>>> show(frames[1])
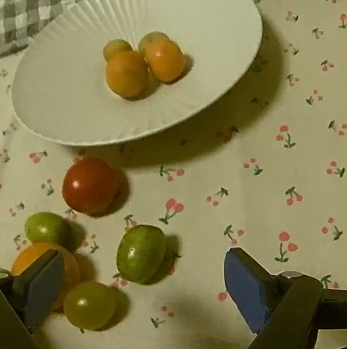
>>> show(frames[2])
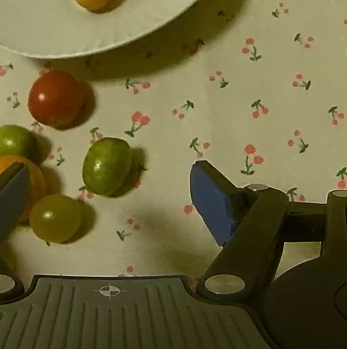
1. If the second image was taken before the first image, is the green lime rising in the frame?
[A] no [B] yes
A
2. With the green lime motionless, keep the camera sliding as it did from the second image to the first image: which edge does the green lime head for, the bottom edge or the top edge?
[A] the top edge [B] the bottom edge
B
